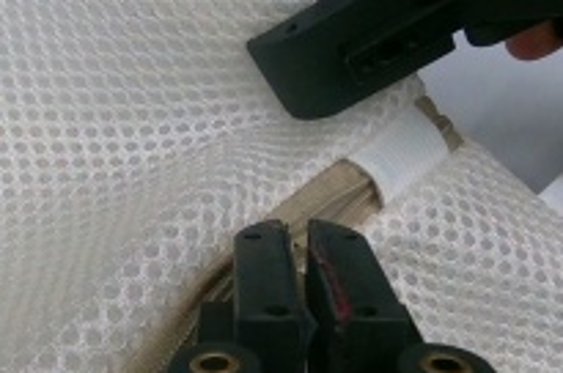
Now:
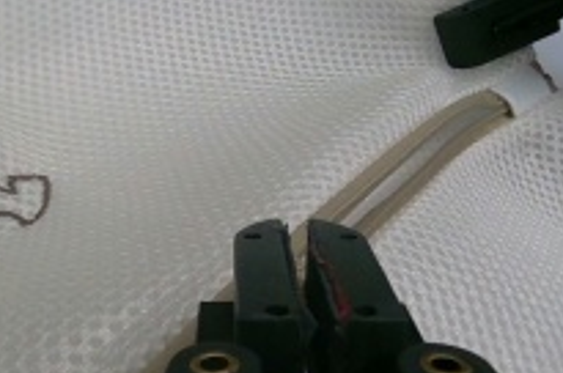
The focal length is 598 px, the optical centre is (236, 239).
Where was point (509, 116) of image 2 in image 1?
[376, 205]
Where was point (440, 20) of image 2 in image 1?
[257, 47]
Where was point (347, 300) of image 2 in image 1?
on the gripper
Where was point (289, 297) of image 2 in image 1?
on the gripper
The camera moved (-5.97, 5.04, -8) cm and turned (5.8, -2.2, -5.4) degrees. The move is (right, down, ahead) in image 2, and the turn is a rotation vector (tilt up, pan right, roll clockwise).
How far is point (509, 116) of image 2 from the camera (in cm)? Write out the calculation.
Same point in image 1: (376, 205)
Lens distortion: small
With the camera's turn undone = (376, 205) rotated by (-5.8, 2.2, 5.4) degrees = (400, 280)
Disparity in y = 280 - 116 = 164 px
Pixels from centre = 280 - 239 = 41 px
Depth = (focal length · move down - pixels from centre · move ahead) / disparity = (598 · 5.04 - 41 · (-8)) / 164 = (3013.92 - (-328)) / 164 = 3341.92 / 164 = 20.4 cm
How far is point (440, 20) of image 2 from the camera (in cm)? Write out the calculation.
Same point in image 1: (257, 47)
Lens distortion: small
With the camera's turn undone = (257, 47) rotated by (-5.8, 2.2, 5.4) degrees = (294, 115)
Disparity in x = 294 - 440 = -146 px
Pixels from centre = 294 - 236 = 58 px
Depth = (focal length · move right - pixels from centre · move ahead) / disparity = (598 · (-5.97) - 58 · (-8)) / (-146) = (-3570.06 - (-464)) / (-146) = -3106.06 / (-146) = 21.3 cm
